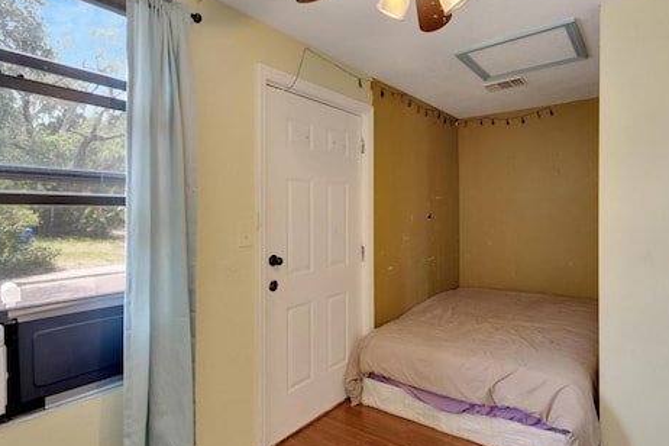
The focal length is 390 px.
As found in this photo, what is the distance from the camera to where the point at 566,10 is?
6.32ft

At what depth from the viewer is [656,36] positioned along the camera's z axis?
1.75 metres

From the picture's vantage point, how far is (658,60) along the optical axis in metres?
1.74

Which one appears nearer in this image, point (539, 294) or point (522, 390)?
point (522, 390)

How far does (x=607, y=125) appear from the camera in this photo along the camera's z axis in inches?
73.9

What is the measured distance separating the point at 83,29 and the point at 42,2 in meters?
0.13

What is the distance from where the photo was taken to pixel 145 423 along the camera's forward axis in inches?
62.8

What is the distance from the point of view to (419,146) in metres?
3.62

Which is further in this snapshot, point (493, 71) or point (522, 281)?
point (522, 281)

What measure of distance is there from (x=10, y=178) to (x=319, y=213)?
1.56 meters

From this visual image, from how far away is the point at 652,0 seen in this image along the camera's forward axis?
5.73ft

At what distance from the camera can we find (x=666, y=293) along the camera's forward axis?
1.75 m

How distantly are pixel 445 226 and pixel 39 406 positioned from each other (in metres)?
3.48

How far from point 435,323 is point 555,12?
214cm

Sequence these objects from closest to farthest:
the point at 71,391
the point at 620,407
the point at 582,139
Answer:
the point at 71,391 < the point at 620,407 < the point at 582,139

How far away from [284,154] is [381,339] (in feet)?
4.59

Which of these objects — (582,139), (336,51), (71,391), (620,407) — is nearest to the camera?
(71,391)

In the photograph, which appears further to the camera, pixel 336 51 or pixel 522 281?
pixel 522 281

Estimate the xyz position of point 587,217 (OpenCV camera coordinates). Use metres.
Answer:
(2.43, -0.05, 3.57)

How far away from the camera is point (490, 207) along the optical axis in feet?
13.6

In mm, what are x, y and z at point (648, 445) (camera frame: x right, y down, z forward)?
(1541, 1089, 1812)

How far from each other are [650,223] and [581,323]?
48.3 inches

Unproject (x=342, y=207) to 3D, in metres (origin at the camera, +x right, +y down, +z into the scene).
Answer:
(0.07, -0.11, 2.80)
